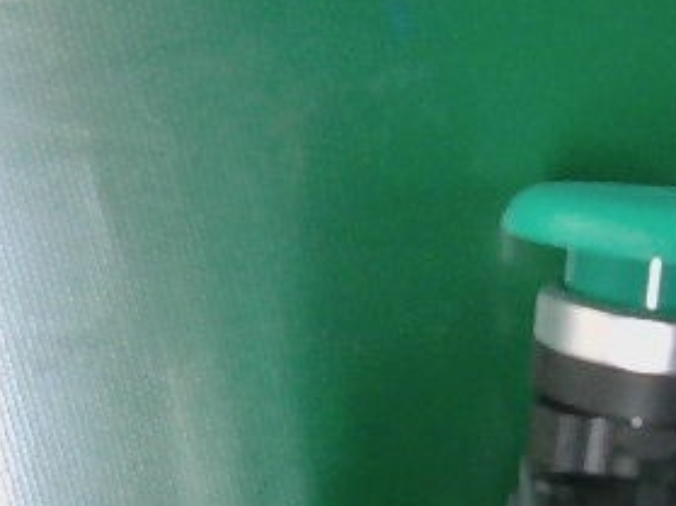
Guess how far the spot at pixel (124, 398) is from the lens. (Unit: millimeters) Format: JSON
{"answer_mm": 154}

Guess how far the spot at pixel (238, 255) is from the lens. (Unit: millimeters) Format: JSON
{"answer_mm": 151}

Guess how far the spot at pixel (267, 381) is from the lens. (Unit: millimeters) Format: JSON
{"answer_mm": 153}

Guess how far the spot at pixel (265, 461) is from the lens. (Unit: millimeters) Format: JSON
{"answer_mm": 154}

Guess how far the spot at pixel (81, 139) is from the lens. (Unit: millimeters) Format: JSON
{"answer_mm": 151}

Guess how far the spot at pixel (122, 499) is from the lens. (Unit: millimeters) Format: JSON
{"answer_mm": 156}

